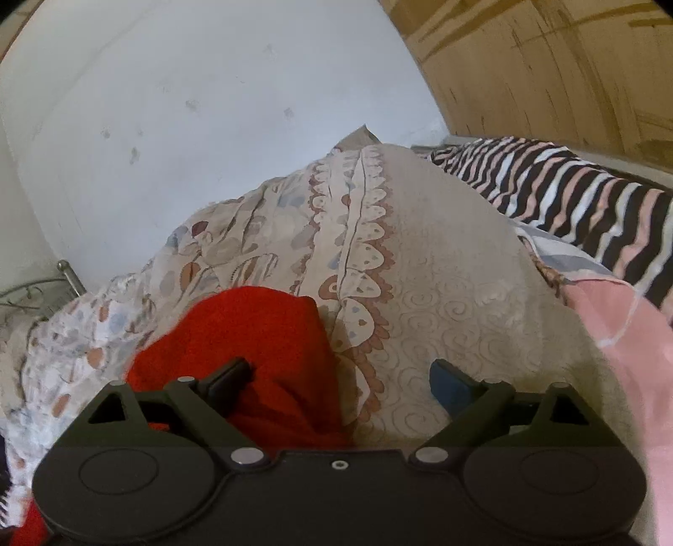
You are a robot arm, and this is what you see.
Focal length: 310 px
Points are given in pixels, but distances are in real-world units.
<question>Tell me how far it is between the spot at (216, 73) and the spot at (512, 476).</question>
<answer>~158.0 centimetres</answer>
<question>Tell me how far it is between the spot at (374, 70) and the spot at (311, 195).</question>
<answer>~101.2 centimetres</answer>
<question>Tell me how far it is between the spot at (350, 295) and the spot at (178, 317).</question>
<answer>~29.2 centimetres</answer>
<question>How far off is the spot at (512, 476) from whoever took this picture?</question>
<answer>That's 4.5 centimetres.</answer>
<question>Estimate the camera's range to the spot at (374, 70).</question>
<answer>It's 111.4 centimetres away.</answer>
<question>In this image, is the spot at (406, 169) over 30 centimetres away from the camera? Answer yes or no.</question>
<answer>Yes</answer>
